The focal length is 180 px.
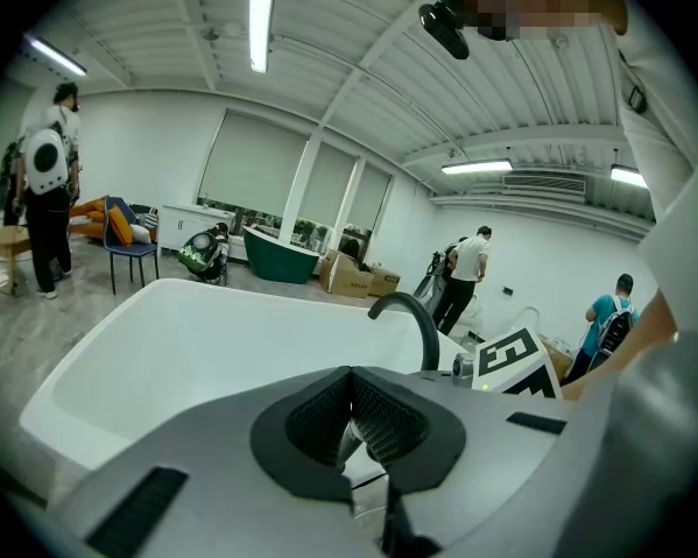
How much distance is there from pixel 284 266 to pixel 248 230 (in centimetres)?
71.9

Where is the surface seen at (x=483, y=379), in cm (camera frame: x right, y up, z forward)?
(11.2, -8.4, 11.4)

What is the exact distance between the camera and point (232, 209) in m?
2.57

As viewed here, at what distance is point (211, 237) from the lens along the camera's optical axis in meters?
1.52

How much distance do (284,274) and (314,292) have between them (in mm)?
519

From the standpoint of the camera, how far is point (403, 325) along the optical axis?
1.12m

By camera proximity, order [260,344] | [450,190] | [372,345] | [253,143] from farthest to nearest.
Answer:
1. [450,190]
2. [253,143]
3. [372,345]
4. [260,344]

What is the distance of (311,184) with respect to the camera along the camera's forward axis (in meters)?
2.95

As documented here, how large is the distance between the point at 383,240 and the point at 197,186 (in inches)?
143.90

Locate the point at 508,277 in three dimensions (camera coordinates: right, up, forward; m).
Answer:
(2.759, 0.027, 2.436)

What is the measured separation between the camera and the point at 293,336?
0.76 m

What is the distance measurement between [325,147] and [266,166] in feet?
3.70

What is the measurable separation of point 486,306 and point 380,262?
2.32m

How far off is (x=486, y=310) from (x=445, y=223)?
2.17 m

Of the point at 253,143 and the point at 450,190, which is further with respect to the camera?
the point at 450,190

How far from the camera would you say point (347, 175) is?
123.65 inches

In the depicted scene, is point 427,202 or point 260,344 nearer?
point 260,344

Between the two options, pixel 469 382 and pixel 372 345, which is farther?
pixel 372 345

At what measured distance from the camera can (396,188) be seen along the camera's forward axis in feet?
11.36

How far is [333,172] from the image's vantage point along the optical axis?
3029 mm

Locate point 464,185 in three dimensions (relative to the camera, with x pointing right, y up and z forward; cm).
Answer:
(243.5, 197.8, 308.8)

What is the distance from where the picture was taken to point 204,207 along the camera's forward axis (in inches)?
84.51

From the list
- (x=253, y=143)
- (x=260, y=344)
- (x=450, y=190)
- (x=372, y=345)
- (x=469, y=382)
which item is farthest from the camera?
(x=450, y=190)
